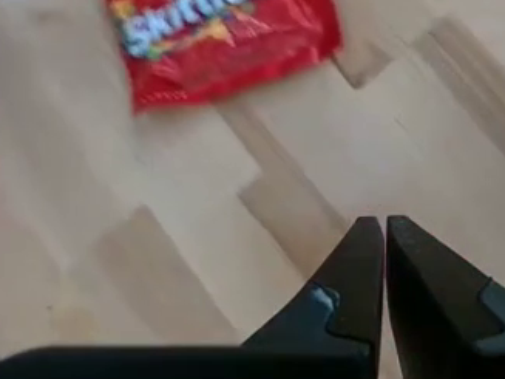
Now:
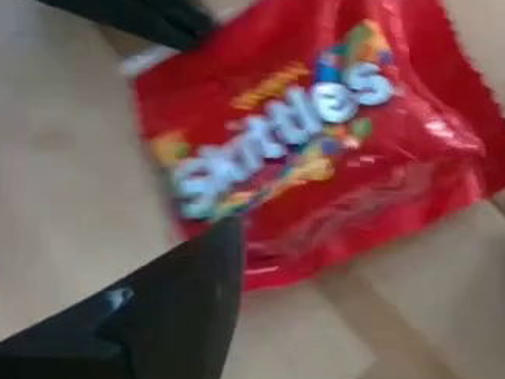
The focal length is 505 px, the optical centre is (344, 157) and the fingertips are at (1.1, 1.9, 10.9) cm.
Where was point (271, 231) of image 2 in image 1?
[184, 69]
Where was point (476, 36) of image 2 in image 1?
out of view
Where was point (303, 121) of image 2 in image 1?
[213, 0]
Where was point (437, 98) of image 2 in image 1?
out of view
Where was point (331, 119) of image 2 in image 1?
[230, 1]
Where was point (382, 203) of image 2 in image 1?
[257, 58]
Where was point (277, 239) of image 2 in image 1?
[187, 74]
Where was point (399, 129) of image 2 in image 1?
[273, 13]
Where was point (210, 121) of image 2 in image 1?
out of view
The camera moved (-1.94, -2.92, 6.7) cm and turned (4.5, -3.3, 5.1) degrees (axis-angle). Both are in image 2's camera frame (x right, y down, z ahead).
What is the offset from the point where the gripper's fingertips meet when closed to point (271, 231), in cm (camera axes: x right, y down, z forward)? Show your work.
In image 1: (184, 69)
Lens distortion: small
Corrected for the turn = (184, 69) rotated by (-4.5, 3.3, -5.1) degrees = (212, 123)
Shift in y = 123 - 231 = -108 px
Pixels from centre = 123 - 157 = -34 px
Depth = (focal length * move down - pixels from centre * move ahead) / shift = (505 * (-2.92) - (-34) * 6.7) / (-108) = (-1474.6 - (-227.8)) / (-108) = -1246.8 / (-108) = 11.5 cm
Right of the camera = (x - centre x) * depth / focal length = (271 - 344) * 11.5 / 505 = -1.7 cm
Down from the camera = (y - centre y) * depth / focal length = (231 - 157) * 11.5 / 505 = 1.7 cm
Offset = (right, down, depth) - fingertips = (-1.7, 1.7, 11.5) - (1.1, 1.9, 10.9) = (-2.8, -0.2, 0.6) cm
Would closing now pinch that exact spot? maybe
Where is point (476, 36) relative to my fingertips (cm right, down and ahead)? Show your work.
In image 1: out of view, so can't triangulate
Depth: about 12.1 cm
Right of the camera = (x - centre x) * depth / focal length = (476 - 344) * 12.1 / 505 = 3.2 cm
Down from the camera = (y - centre y) * depth / focal length = (36 - 157) * 12.1 / 505 = -2.9 cm
Offset = (right, down, depth) - fingertips = (3.2, -2.9, 12.1) - (1.1, 1.9, 10.9) = (2.1, -4.8, 1.2) cm
Would closing now pinch that exact spot? no
